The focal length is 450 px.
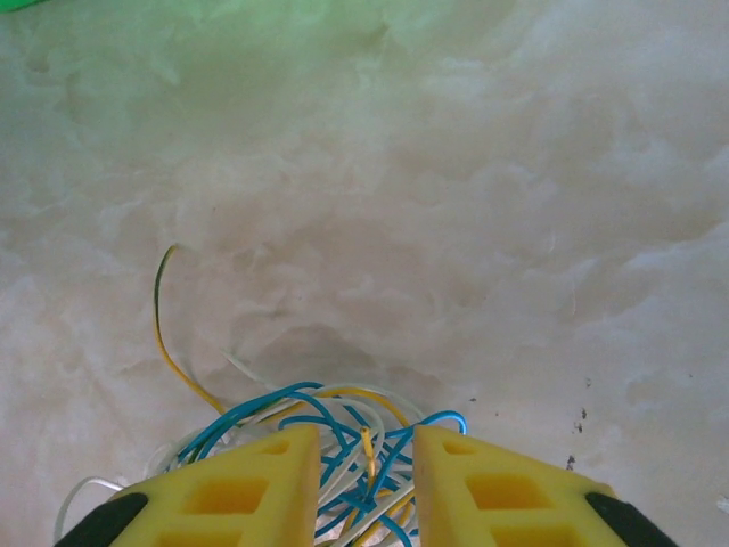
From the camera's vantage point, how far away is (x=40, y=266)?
192 millimetres

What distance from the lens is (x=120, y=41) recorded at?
0.186 metres

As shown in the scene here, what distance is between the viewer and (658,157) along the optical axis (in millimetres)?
130

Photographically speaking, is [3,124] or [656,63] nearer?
[656,63]

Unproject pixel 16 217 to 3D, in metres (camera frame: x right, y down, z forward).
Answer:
(-0.155, -0.027, 0.197)

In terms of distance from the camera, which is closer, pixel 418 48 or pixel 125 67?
pixel 418 48

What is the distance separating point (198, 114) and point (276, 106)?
33 mm

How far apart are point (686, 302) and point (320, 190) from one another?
0.118 m

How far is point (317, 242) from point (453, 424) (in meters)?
0.076

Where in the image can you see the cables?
(332, 423)

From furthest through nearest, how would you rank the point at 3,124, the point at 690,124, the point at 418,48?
the point at 3,124 → the point at 418,48 → the point at 690,124

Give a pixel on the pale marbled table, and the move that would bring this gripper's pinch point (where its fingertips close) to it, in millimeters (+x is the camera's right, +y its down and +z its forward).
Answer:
(456,171), offset (29, -70, 53)

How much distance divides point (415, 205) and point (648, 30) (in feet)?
0.282

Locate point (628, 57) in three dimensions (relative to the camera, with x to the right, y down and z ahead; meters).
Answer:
(0.079, -0.067, 0.134)

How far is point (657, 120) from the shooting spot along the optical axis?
0.131 metres

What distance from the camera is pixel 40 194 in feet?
0.636

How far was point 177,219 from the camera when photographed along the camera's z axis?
6.85 inches

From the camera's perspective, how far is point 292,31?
0.164 m

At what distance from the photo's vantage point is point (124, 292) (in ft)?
0.588
